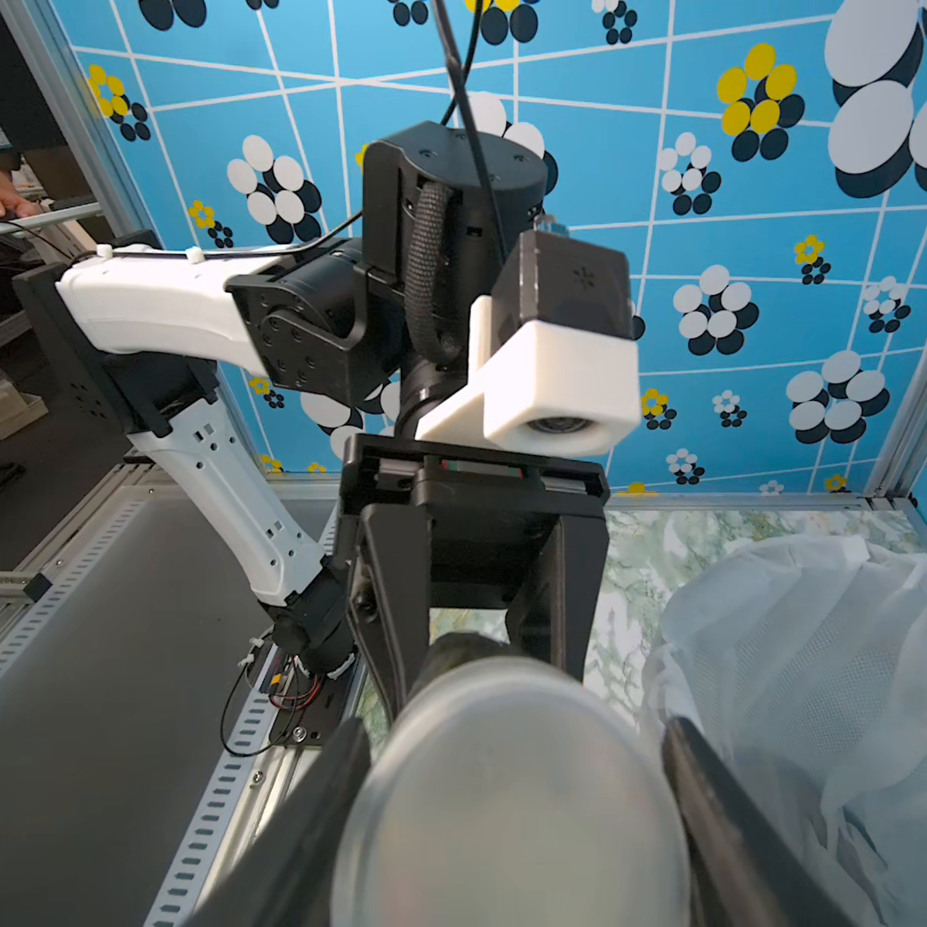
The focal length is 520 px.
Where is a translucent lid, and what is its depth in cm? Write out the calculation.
Position in the image: (514, 819)
Edge pixels: (360, 792), (670, 792)
Apparent size = 670 - 360 = 310 px
Real size: about 4.6 cm
Distance = focal length * real size / apparent size = 520 * 4.6 / 310 = 7.7 cm
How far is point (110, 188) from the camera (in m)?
0.597
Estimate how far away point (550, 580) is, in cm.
17.8
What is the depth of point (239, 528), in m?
0.481
